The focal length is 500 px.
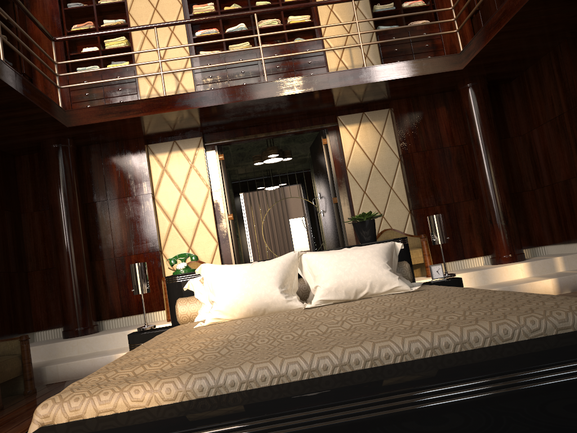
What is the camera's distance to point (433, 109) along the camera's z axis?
547 centimetres

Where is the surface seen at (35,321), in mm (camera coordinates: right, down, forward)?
(-2555, 1057, 5051)

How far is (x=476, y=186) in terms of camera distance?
5201mm

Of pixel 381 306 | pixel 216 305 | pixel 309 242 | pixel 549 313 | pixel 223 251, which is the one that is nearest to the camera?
pixel 549 313

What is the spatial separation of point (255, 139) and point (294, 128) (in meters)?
0.45

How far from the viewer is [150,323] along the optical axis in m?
4.84

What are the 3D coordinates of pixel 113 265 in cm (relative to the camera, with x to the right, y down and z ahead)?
(-180, 51, 514)

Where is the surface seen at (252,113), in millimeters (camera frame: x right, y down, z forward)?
(-372, -1054, 5121)

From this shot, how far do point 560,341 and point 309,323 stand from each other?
2.57 feet

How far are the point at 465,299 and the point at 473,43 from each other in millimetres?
3535

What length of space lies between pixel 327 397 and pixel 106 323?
182 inches

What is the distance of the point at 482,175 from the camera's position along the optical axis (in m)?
5.08

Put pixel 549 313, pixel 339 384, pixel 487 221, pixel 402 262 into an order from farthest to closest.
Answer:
pixel 487 221, pixel 402 262, pixel 549 313, pixel 339 384

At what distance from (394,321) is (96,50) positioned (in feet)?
17.4

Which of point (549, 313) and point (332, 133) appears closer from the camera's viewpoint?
point (549, 313)

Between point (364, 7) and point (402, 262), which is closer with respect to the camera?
point (402, 262)

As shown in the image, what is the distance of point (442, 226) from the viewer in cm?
303

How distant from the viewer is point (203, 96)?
15.5 feet

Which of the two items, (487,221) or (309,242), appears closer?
(487,221)

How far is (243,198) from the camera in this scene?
7301 millimetres

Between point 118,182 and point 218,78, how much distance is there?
5.20ft

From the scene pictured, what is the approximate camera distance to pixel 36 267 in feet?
16.7

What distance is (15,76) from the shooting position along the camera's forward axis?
146 inches
